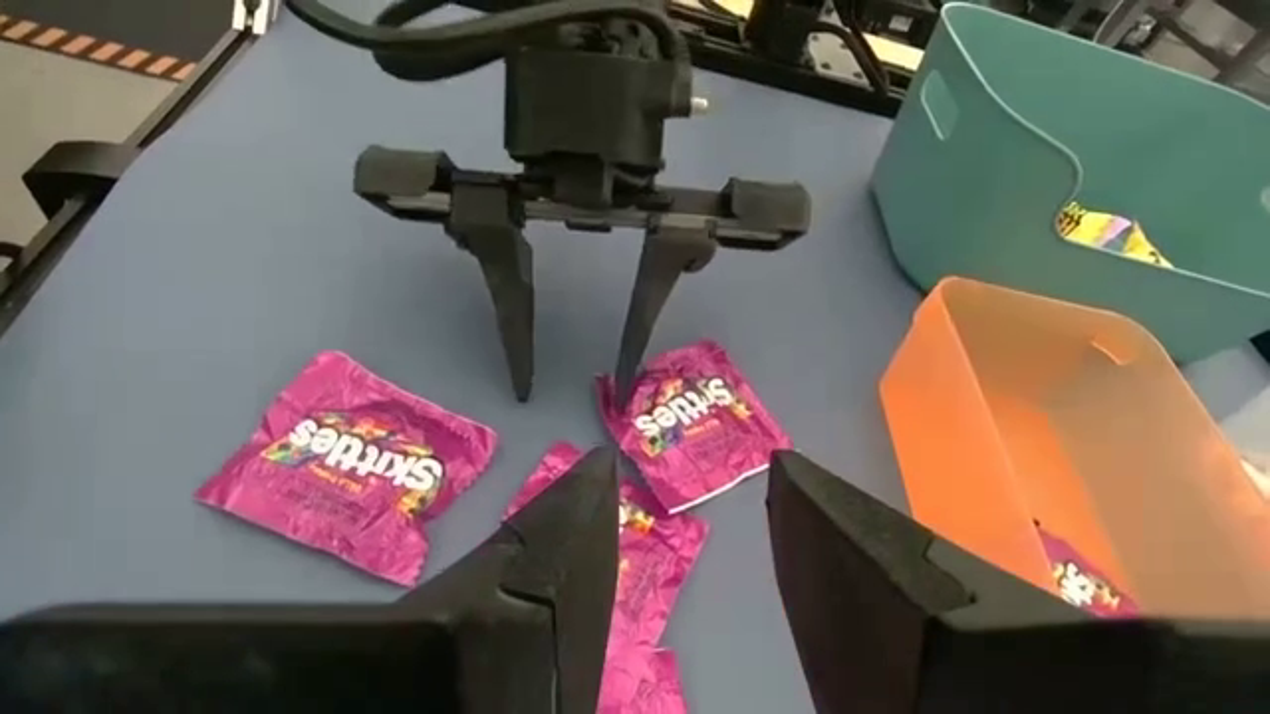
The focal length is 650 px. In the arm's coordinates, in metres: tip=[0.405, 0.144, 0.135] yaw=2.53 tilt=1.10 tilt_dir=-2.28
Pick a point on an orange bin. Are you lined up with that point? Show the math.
Orange bin: at (1056, 435)
Where the gripper would land if it went straight down: (591, 694)
Gap right in the image ≈ 0.246 m
Gap up in the image ≈ 0.143 m
Image right, in the arm's axes = (cos(yaw), sin(yaw)) = (cos(2.53), sin(2.53)) = (-0.819, 0.574)
Image up, in the arm's axes = (-sin(yaw), cos(yaw)) = (-0.574, -0.819)
Move = gap right × image right + gap up × image up = 0.246 × (-0.819, 0.574) + 0.143 × (-0.574, -0.819) = (-0.284, 0.024) m
Goal = tip + move = (0.405, 0.144) + (-0.284, 0.024) = (0.121, 0.168) m
Distance to move = √((-0.284)² + 0.024²) = 0.285 m
Lined up (within 0.02 m)? 0.285 ≥ 0.02, so no
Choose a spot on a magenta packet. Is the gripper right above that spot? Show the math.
Magenta packet: at (360, 459)
Where the gripper would land if it went straight down: (591, 694)
Gap right in the image ≈ -0.091 m
Gap up in the image ≈ 0.071 m
Image right, in the arm's axes = (cos(yaw), sin(yaw)) = (cos(2.53), sin(2.53)) = (-0.819, 0.574)
Image up, in the arm's axes = (-sin(yaw), cos(yaw)) = (-0.574, -0.819)
Move = gap right × image right + gap up × image up = -0.091 × (-0.819, 0.574) + 0.071 × (-0.574, -0.819) = (0.034, -0.110) m
Goal = tip + move = (0.405, 0.144) + (0.034, -0.110) = (0.439, 0.034) m
Distance to move = √(0.034² + (-0.110)²) = 0.115 m
Lined up (within 0.02 m)? 0.115 ≥ 0.02, so no
